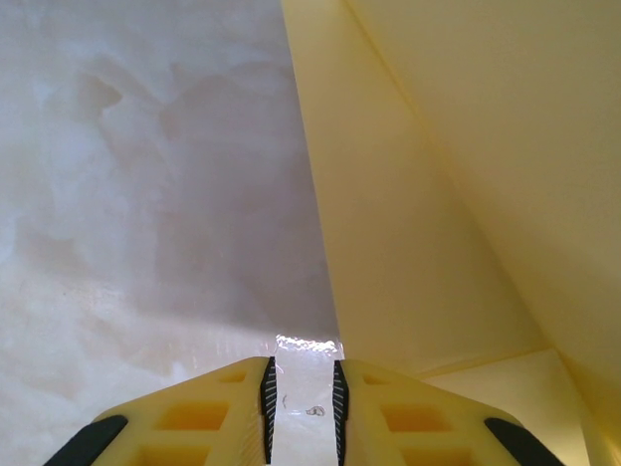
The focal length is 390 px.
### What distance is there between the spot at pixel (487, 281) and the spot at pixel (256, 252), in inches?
2.4 in.

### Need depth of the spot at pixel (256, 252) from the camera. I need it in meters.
0.109 m.

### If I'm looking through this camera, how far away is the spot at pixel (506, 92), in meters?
0.092 m.

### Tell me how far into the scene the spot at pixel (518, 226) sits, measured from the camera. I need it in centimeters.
9.8 cm.

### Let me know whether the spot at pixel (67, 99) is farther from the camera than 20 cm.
No.

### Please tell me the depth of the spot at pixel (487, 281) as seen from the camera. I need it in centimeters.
10.2 cm.

